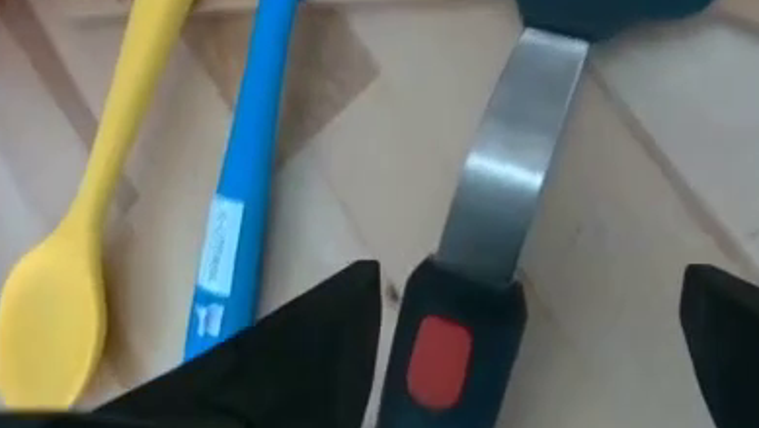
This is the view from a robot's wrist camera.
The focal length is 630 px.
**Drawing a vertical line through the blue spoon near (272, 59), how many of the dark spatula near (521, 120) and the blue spoon near (272, 59) lie strictly to its right in the picture: one or none?**
One

**If the blue spoon near (272, 59) were knocked directly away from the dark spatula near (521, 120), would it slide toward the right or left edge of the picture?**
Left

